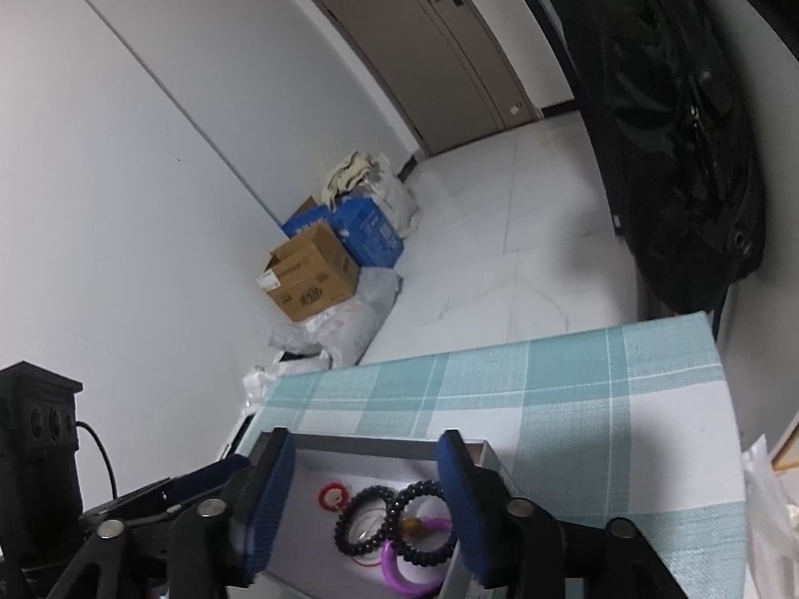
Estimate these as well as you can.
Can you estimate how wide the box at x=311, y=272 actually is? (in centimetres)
Width-wise, the box at x=311, y=272 comes in at 28.9 cm.
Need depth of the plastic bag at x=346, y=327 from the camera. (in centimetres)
Looking through the camera, the plastic bag at x=346, y=327 is about 108.4 cm away.
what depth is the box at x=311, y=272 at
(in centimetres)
The camera sees the box at x=311, y=272 at a depth of 110.1 cm.
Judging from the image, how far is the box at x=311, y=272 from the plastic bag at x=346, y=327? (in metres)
The vector from the box at x=311, y=272 to the plastic bag at x=346, y=327 has a length of 0.208 m.
